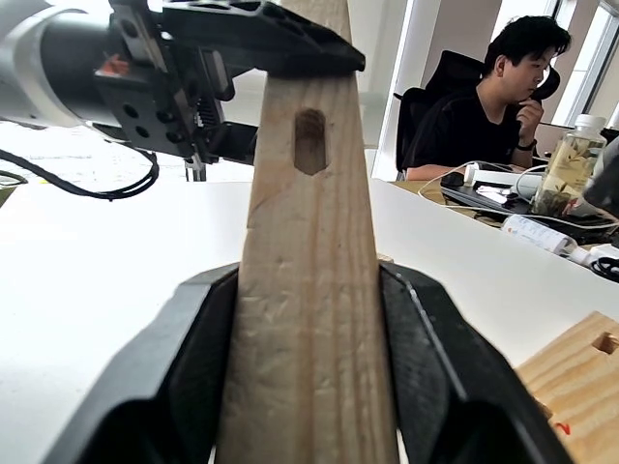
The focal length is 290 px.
Input: Estimate how far pixel (x=507, y=243) lies from pixel (x=28, y=349) in the physical scene.
Output: Somewhere around 58.6 cm.
Input: How far into the scene is pixel (x=249, y=449), counting from the camera?
Output: About 6.8 cm.
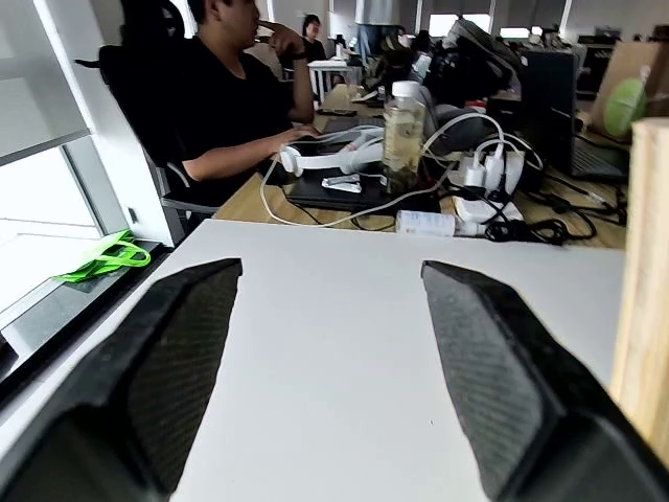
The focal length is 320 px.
Input: Estimate how far pixel (x=539, y=232) lies from pixel (x=539, y=326) in the physical scene.
Output: Somewhere around 56.0 cm.
Input: How far into the scene is pixel (x=539, y=326), counting from the camera?
Output: About 6.0 cm.
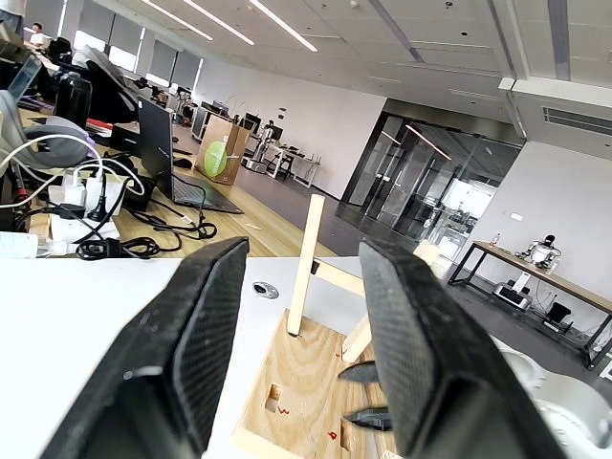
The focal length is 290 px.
Input: Estimate how far pixel (x=236, y=146) lies from pixel (x=260, y=226) in the physical scene.
Output: Somewhere around 51.8 cm.
Input: How far into the scene is pixel (x=72, y=299), counting from the camera?
Output: About 37.6 cm.
